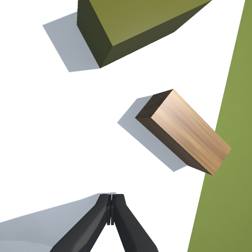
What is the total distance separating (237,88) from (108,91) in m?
1.425

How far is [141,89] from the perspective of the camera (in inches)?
6.94

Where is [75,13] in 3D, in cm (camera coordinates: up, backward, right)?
(9.6, -15.6, -4.3)

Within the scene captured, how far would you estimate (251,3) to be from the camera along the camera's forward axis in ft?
4.317

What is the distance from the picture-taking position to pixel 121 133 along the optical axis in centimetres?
17.2

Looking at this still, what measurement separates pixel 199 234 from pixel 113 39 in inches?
58.90

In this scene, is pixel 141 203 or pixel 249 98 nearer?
pixel 141 203

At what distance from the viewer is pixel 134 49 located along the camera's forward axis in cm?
16.3

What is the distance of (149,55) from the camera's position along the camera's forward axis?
0.177 m

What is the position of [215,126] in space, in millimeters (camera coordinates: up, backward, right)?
(0, -203, 100)

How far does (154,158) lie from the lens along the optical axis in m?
0.183

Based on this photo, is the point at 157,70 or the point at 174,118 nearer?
the point at 174,118

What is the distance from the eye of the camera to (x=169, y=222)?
0.626 feet

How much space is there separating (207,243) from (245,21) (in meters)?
1.600

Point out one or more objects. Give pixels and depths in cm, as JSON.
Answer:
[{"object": "block", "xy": [183, 131], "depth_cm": 14.9}]

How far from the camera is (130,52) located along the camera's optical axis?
0.164m

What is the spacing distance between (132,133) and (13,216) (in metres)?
0.121

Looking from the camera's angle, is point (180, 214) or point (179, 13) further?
point (180, 214)
